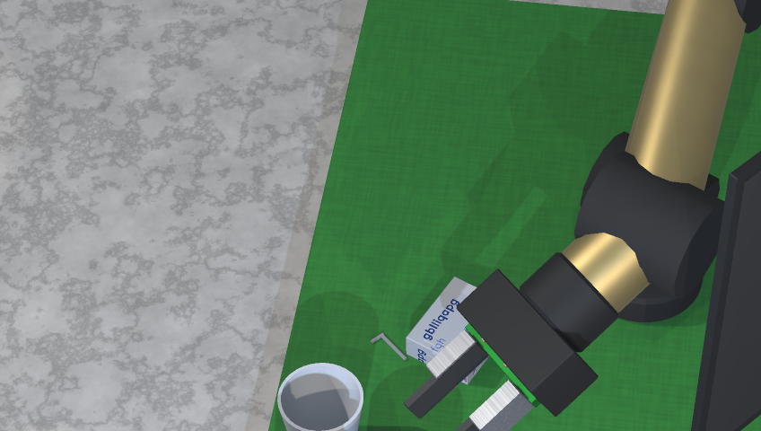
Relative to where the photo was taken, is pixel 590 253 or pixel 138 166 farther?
pixel 138 166

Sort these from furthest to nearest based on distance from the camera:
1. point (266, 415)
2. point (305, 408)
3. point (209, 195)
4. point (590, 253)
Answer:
point (209, 195)
point (266, 415)
point (305, 408)
point (590, 253)

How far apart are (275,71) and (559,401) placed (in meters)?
1.585

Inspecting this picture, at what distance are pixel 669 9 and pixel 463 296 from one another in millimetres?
360

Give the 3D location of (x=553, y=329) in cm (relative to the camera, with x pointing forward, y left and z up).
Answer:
(170.4, -13.8, -9.1)

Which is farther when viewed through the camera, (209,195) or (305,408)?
(209,195)

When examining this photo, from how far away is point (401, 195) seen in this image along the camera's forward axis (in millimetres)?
2112

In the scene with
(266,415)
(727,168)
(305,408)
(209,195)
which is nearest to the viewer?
(305,408)

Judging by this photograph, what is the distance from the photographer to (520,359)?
170.5 cm

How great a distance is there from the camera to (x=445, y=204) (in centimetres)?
210.3

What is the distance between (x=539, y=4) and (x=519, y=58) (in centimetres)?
8.5

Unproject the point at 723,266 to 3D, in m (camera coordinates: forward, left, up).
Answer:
(1.556, -0.250, -0.037)

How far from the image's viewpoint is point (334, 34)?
3.270 meters

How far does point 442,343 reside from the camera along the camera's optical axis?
6.429 ft

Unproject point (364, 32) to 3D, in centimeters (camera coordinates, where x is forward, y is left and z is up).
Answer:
(225.9, 1.7, 19.3)

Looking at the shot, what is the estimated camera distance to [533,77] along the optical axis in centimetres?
221.0

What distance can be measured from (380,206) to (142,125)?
1120mm

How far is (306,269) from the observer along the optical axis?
2055 mm

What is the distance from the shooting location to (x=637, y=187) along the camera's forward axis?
1.707 m

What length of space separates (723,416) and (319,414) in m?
0.383

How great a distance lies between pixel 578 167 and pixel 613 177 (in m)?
0.415

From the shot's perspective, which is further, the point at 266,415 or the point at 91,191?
the point at 91,191

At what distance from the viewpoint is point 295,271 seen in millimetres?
2972
